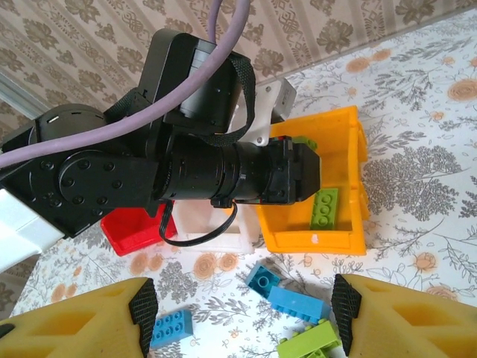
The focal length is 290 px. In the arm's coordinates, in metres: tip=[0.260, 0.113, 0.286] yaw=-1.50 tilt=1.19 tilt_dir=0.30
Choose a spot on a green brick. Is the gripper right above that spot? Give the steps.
Green brick: pixel (309, 343)
Spot straight below the gripper: below the picture
Error right in the picture ≈ -0.056 m
Error up in the picture ≈ 0.024 m
Picture right, in the arm's axes = (cos(yaw), sin(yaw)) = (cos(-1.50), sin(-1.50)) = (0.071, -0.997)
Picture up, in the arm's axes = (-sin(yaw), cos(yaw)) = (0.997, 0.071)
Move = error right * picture right + error up * picture up = -0.056 * (0.071, -0.997) + 0.024 * (0.997, 0.071) = (0.020, 0.058) m
Goal = tip + move = (0.260, 0.113) + (0.020, 0.058) = (0.280, 0.171) m
Distance to move = sqrt(0.020^2 + 0.058^2) = 0.061 m
Lined up (within 0.02 m)? 0.061 >= 0.02, so no
